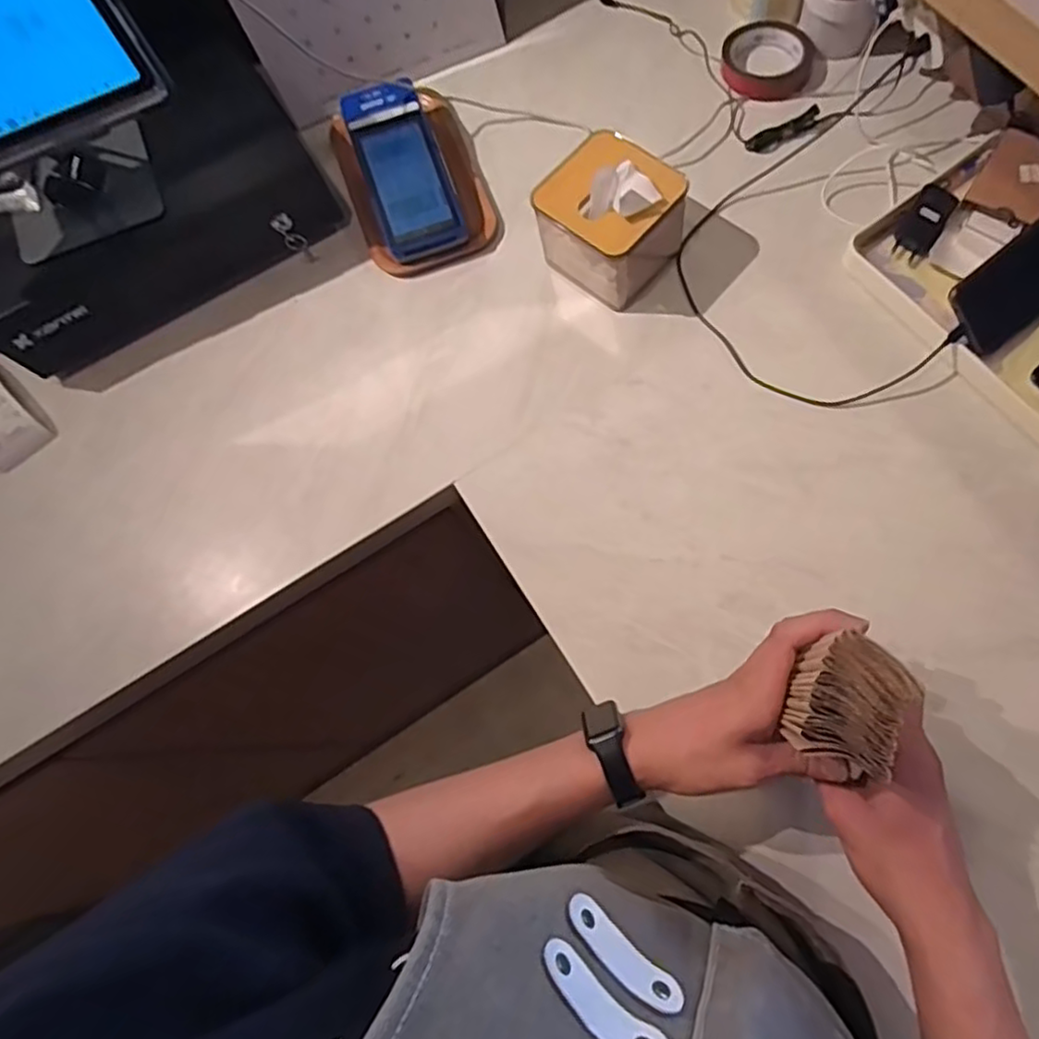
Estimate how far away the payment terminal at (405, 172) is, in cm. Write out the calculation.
Edge pixels: (374, 85), (434, 256)
True size ≈ 19.0 cm
Apparent size = √((434 - 374)² + (256 - 85)²) = 181 px
Focal length ≈ 660 px
Distance = focal length × true size / apparent size = 660 × 19.0 / 181 = 69.3 cm
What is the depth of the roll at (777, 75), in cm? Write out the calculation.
Edge pixels: (720, 55), (816, 55)
True size ≈ 10.9 cm
Apparent size = 816 - 720 = 96 px
Distance = focal length × true size / apparent size = 660 × 10.9 / 96 = 74.9 cm
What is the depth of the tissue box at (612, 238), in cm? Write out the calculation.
Edge pixels: (547, 174), (671, 258)
True size ≈ 14.4 cm
Apparent size = √((671 - 547)² + (258 - 174)²) = 150 px
Distance = focal length × true size / apparent size = 660 × 14.4 / 150 = 63.4 cm
